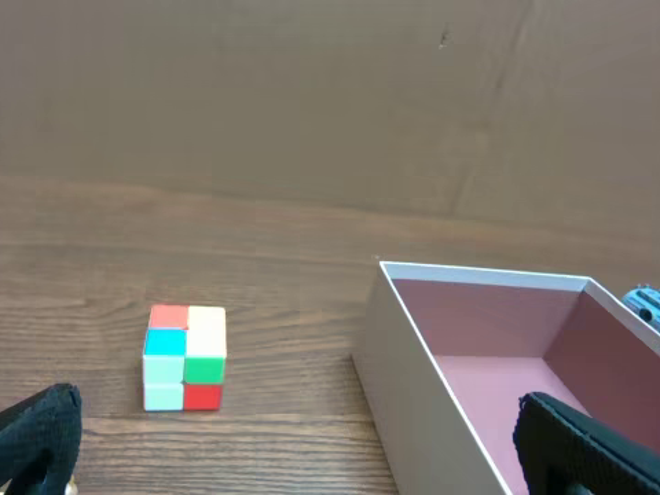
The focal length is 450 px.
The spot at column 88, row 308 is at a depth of 352 millimetres.
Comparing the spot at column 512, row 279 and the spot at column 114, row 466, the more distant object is the spot at column 512, row 279.
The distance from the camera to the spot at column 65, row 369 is 296 millimetres.
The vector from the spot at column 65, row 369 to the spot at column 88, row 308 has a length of 67 millimetres.
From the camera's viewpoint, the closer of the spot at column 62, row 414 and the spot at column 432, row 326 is the spot at column 62, row 414.
